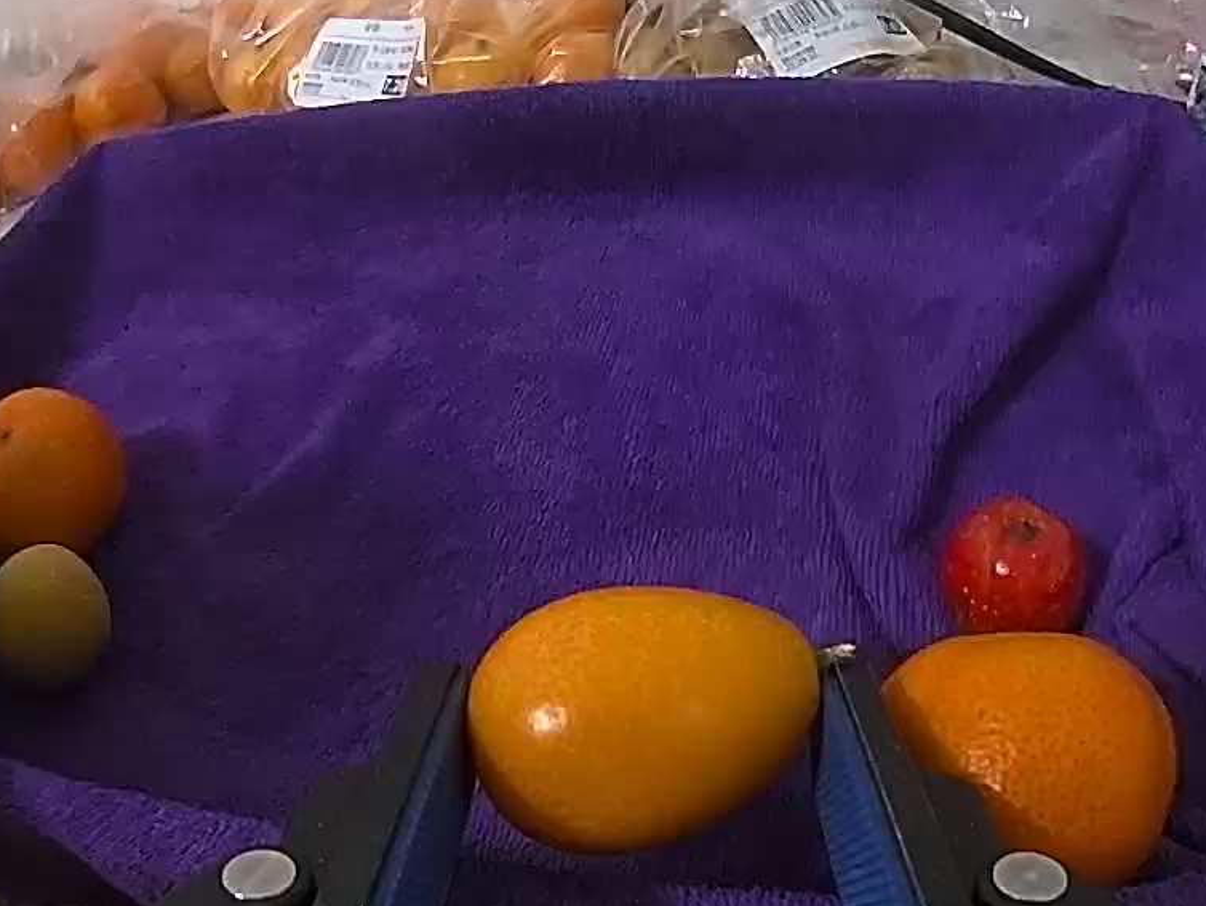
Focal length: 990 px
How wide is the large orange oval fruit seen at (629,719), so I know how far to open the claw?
3.9 cm.

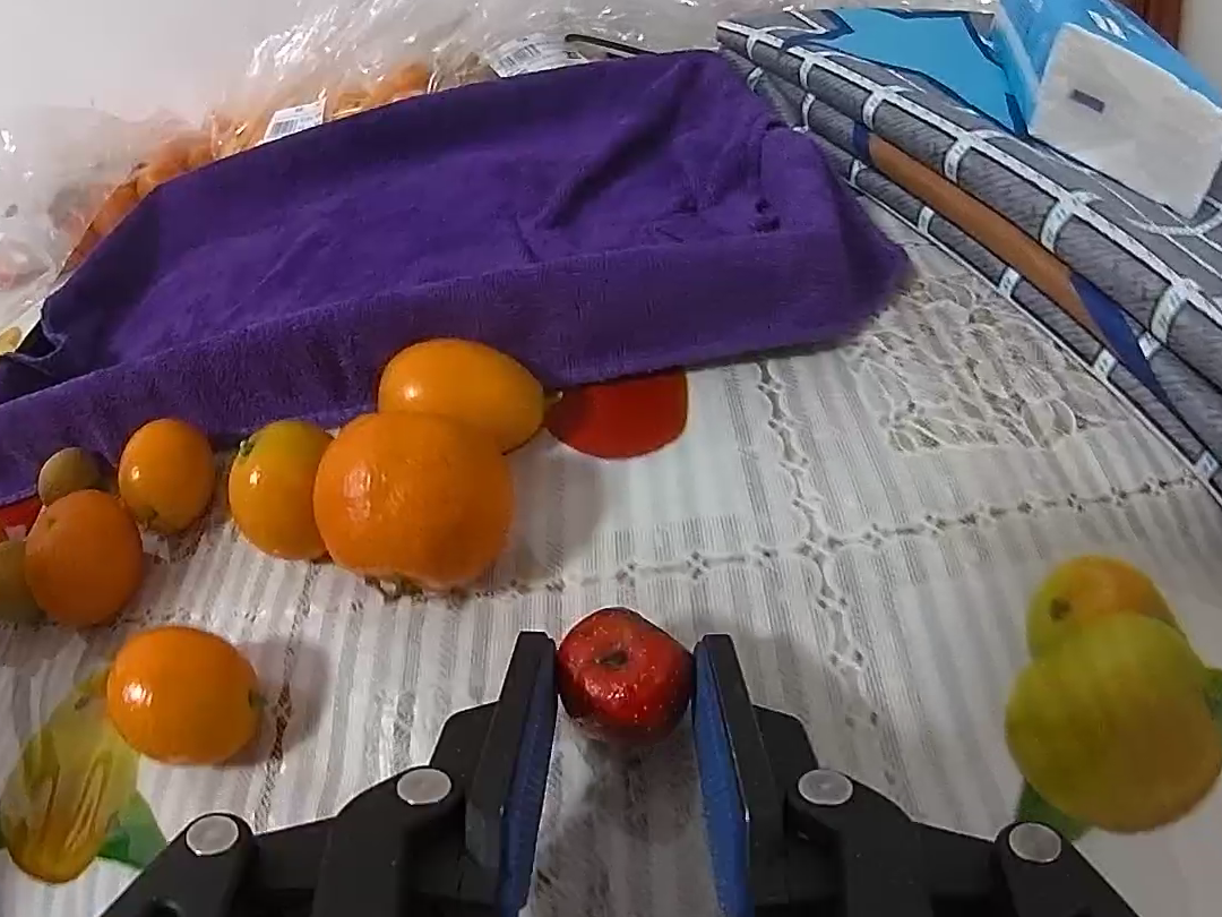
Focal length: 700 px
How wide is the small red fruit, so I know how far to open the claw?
2.3 cm.

